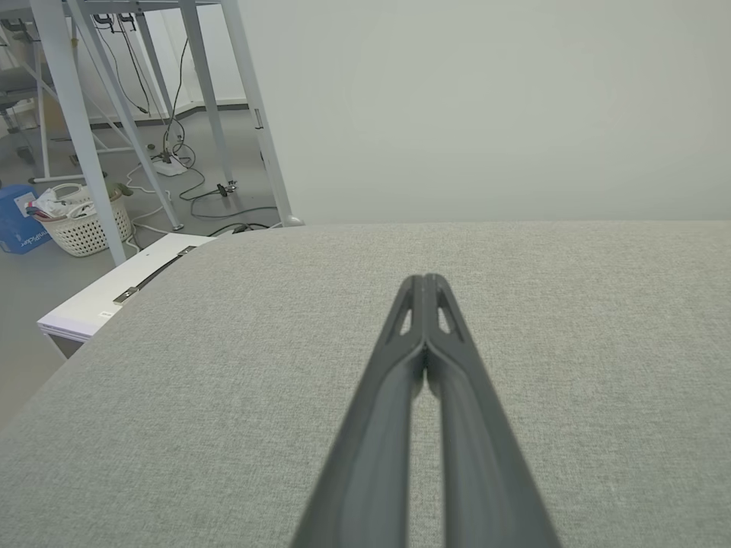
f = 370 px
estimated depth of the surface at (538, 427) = 9 inches
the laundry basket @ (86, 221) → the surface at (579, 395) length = 58 inches
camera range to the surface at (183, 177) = 74 inches
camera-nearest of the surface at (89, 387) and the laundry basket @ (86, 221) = the surface at (89, 387)
